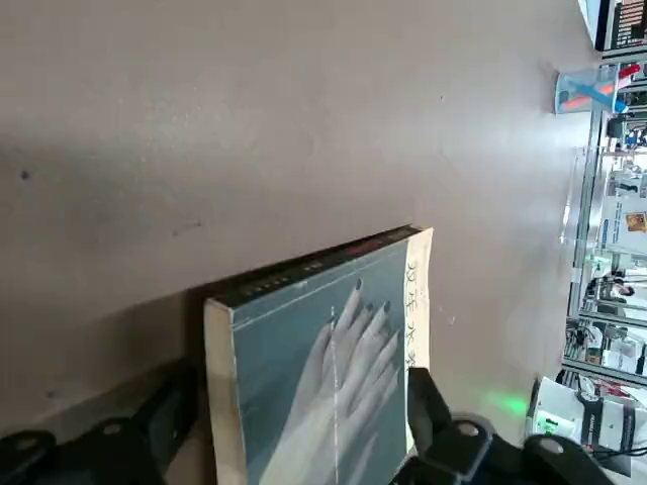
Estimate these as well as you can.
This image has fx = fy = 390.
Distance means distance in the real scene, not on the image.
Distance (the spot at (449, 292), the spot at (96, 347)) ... 337 mm
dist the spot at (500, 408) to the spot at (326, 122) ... 676 mm
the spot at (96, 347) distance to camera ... 126 mm
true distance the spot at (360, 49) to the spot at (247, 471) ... 219 mm
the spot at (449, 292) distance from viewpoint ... 397 mm
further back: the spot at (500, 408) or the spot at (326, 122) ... the spot at (500, 408)
